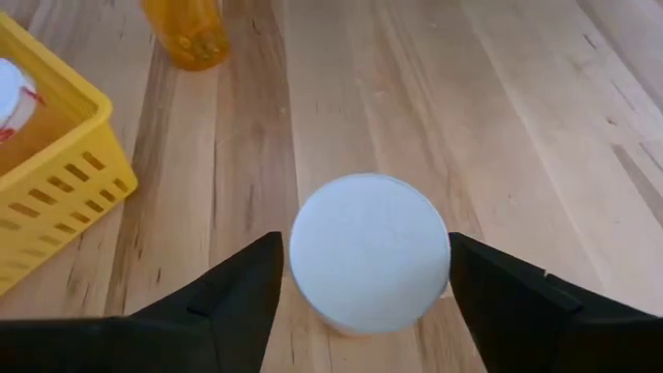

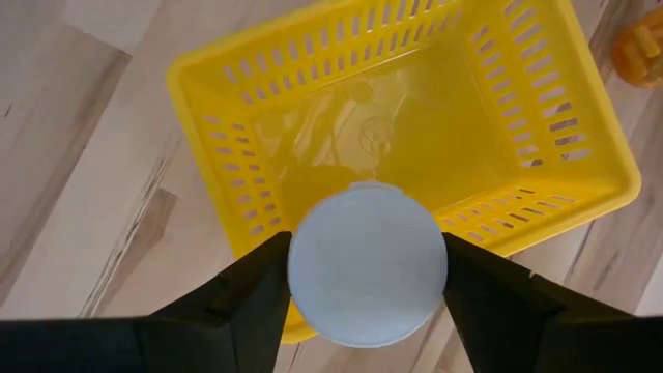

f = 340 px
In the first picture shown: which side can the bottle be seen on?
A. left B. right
A.
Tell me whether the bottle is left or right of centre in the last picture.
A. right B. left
A.
